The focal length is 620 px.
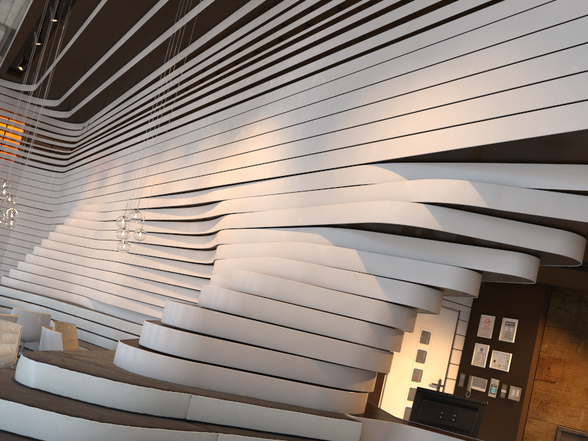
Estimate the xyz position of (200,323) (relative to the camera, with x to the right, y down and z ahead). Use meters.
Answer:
(-0.66, 0.73, 4.34)

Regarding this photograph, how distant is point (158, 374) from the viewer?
13.3 feet

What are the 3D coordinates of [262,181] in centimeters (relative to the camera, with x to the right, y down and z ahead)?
(-33, -41, 663)

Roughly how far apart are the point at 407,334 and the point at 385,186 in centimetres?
269

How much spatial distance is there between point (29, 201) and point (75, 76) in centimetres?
411

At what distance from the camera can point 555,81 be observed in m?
3.71

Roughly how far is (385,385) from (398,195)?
2.93m

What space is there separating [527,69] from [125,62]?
9721mm

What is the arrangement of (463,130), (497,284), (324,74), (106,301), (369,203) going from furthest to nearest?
(106,301) → (497,284) → (324,74) → (369,203) → (463,130)

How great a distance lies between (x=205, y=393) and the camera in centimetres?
392

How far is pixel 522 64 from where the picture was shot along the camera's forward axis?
3970 mm

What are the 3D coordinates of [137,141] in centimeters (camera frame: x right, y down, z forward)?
(-277, -138, 1116)

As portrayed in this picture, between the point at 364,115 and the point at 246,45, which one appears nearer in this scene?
the point at 364,115

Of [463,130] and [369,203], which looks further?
[369,203]

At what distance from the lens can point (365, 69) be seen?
554cm

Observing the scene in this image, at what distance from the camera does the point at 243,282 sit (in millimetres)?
4869

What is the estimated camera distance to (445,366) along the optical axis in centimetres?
723

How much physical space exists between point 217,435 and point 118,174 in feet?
28.6

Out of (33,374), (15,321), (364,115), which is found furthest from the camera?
(15,321)

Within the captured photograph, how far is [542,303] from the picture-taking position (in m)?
6.64

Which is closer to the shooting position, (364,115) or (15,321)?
(364,115)

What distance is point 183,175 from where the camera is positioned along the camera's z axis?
866cm

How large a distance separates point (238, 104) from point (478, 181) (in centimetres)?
419
